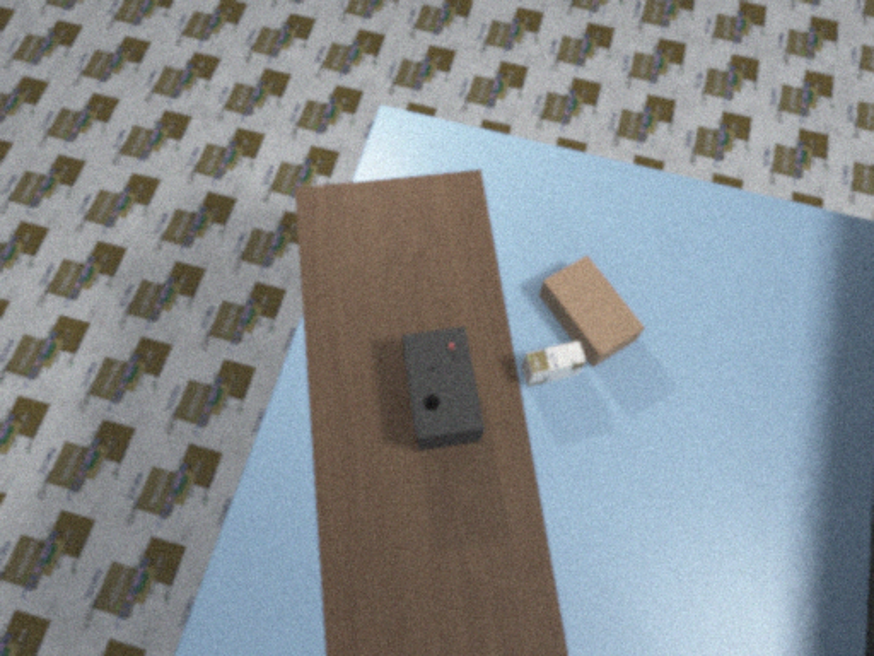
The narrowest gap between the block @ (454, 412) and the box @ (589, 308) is 11 cm.
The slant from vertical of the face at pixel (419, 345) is 90 deg.
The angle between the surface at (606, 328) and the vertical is 90 deg.
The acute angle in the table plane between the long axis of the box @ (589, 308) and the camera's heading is 35 deg.
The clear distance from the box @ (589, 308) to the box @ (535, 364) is 1 cm.
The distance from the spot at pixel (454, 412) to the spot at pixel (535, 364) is 10 cm.
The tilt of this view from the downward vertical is 23 deg.
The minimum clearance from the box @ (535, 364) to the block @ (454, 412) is 6 cm.
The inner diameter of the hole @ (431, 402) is 2 cm.
